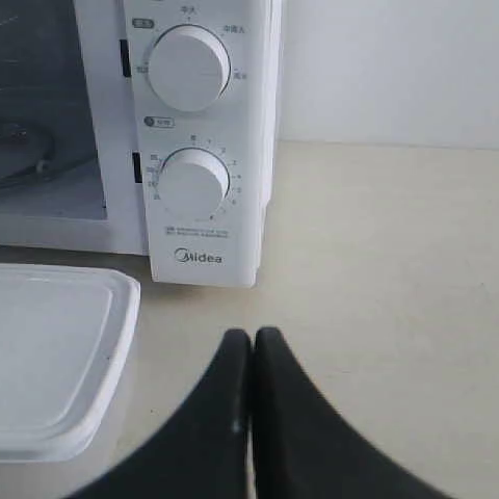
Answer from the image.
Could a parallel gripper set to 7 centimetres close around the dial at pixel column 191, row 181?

yes

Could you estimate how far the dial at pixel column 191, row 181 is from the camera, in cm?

32.5 centimetres

